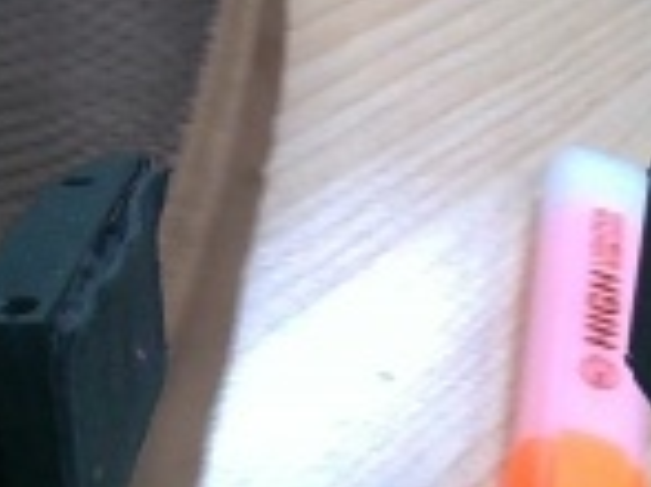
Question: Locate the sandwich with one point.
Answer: can't see any sandwich

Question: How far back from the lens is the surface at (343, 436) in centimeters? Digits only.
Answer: 18

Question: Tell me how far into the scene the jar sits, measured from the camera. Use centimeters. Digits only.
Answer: jar not found

